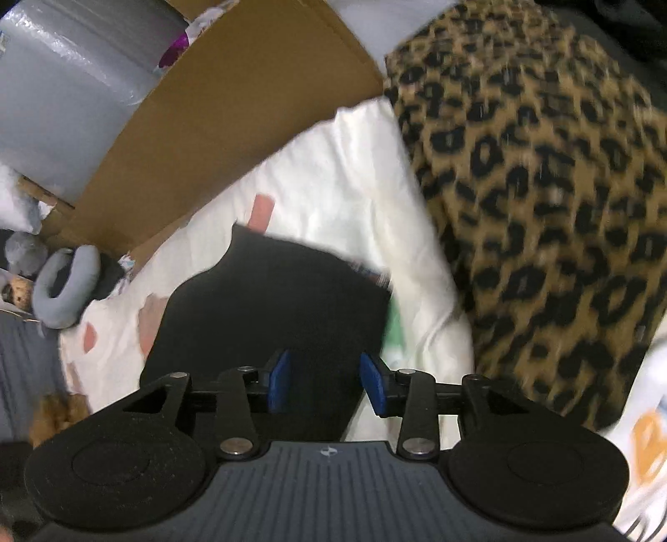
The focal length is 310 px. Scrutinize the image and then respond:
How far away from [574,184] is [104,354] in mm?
762

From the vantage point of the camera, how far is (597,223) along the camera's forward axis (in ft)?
0.378

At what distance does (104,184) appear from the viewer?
493 mm

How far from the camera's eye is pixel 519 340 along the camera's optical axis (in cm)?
14.6

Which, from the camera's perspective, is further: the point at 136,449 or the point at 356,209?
the point at 356,209

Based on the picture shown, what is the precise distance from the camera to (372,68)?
29.4cm

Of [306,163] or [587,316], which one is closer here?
[587,316]

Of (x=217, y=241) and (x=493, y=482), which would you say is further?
(x=217, y=241)

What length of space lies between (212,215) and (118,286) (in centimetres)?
43.8

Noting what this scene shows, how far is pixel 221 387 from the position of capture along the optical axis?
0.085 m

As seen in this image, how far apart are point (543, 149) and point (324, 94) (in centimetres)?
28.1

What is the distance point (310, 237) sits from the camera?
29.6 centimetres

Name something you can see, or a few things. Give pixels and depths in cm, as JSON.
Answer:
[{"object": "brown cardboard sheet", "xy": [234, 108], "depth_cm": 34.2}, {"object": "big leopard-print garment", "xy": [542, 200], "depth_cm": 13.1}, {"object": "cream bedsheet", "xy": [359, 176], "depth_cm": 28.4}]

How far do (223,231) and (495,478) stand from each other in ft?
1.350

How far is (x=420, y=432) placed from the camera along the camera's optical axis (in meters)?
0.061

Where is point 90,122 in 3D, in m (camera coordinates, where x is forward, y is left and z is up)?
(0.393, 0.457, 0.302)

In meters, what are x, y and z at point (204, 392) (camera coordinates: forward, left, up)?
(0.084, 0.039, -0.033)

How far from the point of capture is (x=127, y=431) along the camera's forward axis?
0.051 m
